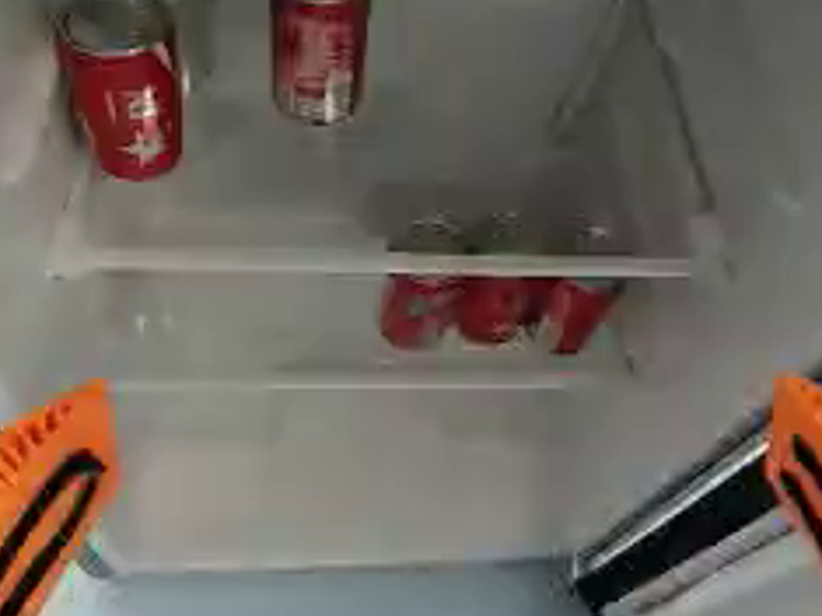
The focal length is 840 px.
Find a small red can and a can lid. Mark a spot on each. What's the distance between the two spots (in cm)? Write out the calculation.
Small red can: at (421, 302), depth ~ 57.9 cm
Can lid: at (110, 15), depth ~ 42.3 cm
Difference across the image ~ 22.3 cm
Depth difference = 57.9 - 42.3 = 15.6 cm
Total distance = sqrt(difference across the image**2 + depth difference**2) = sqrt(22.3**2 + 15.6**2) = 27.2 cm
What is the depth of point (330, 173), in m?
0.714
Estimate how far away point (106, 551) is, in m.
0.671
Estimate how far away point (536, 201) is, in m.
0.737
